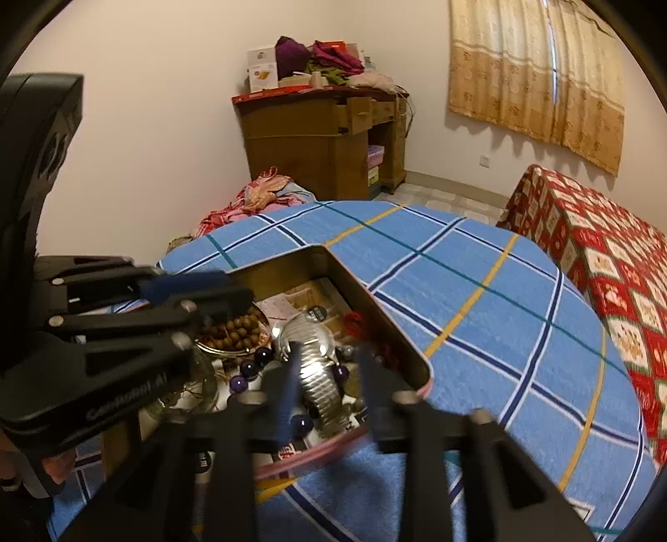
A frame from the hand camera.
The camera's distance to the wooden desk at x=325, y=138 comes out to 38.3 inches.
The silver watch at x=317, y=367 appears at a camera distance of 5.2 inches.
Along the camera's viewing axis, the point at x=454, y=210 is 64.0 inches out.
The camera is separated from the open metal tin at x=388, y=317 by 5.9 inches.
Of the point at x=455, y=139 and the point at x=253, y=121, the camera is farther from the point at x=455, y=139.
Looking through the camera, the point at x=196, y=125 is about 35.6 inches away.
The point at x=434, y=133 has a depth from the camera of 64.3 inches.
